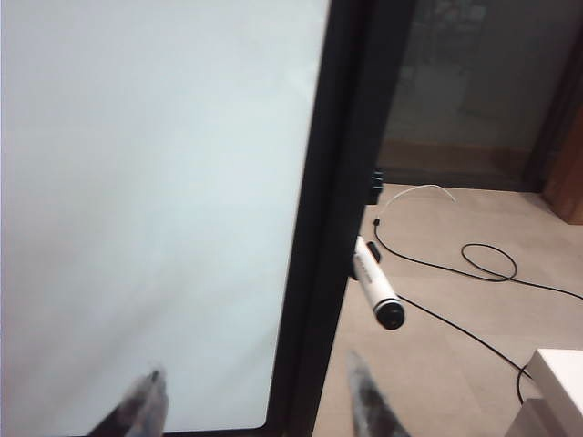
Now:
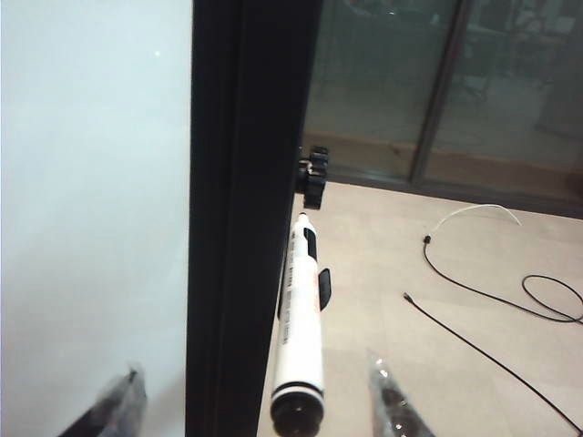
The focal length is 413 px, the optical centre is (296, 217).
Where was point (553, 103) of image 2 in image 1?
[474, 88]
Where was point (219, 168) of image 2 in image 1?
[325, 184]
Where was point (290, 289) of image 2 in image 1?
[358, 254]
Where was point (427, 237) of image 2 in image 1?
[376, 219]
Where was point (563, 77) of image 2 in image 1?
[481, 65]
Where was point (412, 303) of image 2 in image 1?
hidden
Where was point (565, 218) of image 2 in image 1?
[491, 190]
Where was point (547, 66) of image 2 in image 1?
[467, 56]
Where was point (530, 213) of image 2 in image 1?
[462, 189]
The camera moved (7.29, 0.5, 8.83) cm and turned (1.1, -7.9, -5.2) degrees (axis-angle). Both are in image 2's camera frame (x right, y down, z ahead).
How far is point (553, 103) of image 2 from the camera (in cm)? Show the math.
Same point in image 1: (474, 88)
Lens distortion: small
Corrected for the turn = (474, 88) rotated by (-1.1, 7.9, 5.2) degrees = (557, 108)
Shift in y = 108 − 103 = 5 px, too small to triangulate
Estimated depth ≈ 206.3 cm
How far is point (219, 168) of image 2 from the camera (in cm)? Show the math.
Same point in image 1: (325, 184)
Lens distortion: small
Corrected for the turn = (325, 184) rotated by (-1.1, 7.9, 5.2) degrees = (386, 197)
Shift in x = 386 − 219 = 167 px
Pixels from centre = 386 − 296 = 90 px
Depth = (focal length × move right − pixels from centre × move ahead) ÷ shift = (413 × 7.29 − 90 × 8.83) ÷ 167 = (3010.77 − 794.7) ÷ 167 = 2216.07 ÷ 167 = 13.3 cm
